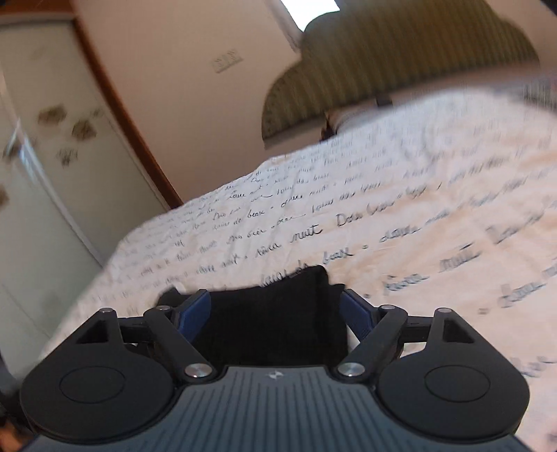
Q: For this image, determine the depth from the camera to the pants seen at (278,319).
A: 9.4 inches
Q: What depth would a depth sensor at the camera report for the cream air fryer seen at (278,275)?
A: cream air fryer not visible
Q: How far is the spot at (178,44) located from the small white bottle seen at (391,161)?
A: not visible
